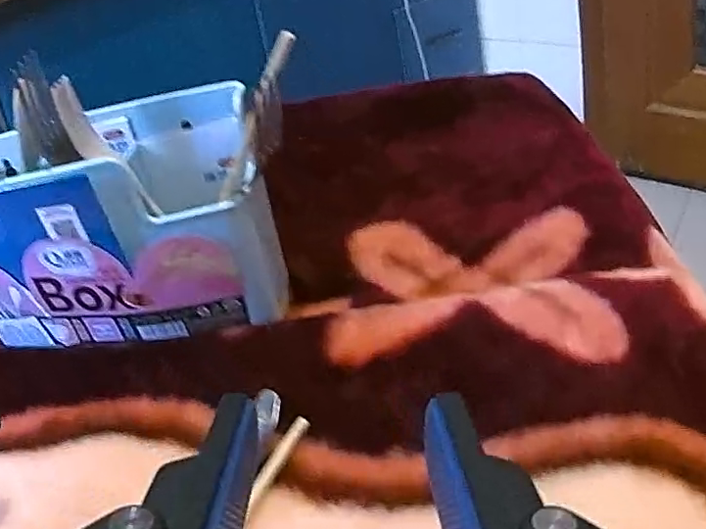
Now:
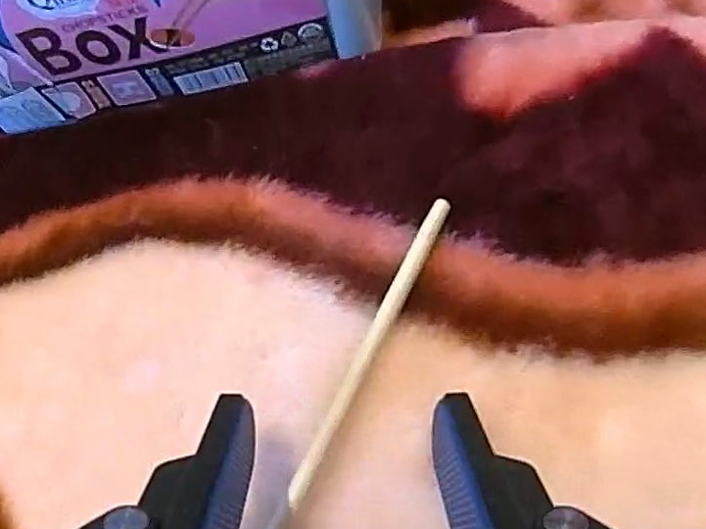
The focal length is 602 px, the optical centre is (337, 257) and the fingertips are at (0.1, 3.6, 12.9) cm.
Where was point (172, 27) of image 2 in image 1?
[140, 293]
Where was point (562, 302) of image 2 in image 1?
[371, 477]
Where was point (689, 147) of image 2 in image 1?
[472, 381]
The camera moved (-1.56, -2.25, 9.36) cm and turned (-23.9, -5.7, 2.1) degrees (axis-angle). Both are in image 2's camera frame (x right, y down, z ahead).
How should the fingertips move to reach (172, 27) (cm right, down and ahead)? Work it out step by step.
In image 1: (140, 293)
Lens distortion: too large to triangulate
Depth by eye ≈ 18.5 cm
Right of the camera ≈ -5.5 cm
Down from the camera ≈ -7.7 cm
From the fingertips = (right, down, depth) - fingertips = (-5.5, -7.7, 18.5) - (0.1, 3.6, 12.9) = (-5.6, -11.3, 5.6) cm
Would the fingertips close on that exact spot? no
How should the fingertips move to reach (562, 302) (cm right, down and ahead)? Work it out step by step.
In image 1: (371, 477)
Lens distortion: small
Without the rotation = (371, 477) rotated by (23.9, 5.7, -2.1) degrees = (432, 215)
Parallax in x = 432 - 562 = -130 px
Pixels from centre = 432 - 337 = 95 px
Depth = (focal length × move right - pixels from centre × move ahead) / parallax = (602 × (-1.56) - 95 × 9.36) / (-130) = (-939.12 - 889.2) / (-130) = -1828.32 / (-130) = 14.1 cm
Right of the camera ≈ 5.6 cm
Down from the camera ≈ 1.1 cm
From the fingertips = (right, down, depth) - fingertips = (5.6, 1.1, 14.1) - (0.1, 3.6, 12.9) = (5.5, -2.5, 1.2) cm
Would the fingertips close on that exact spot? no
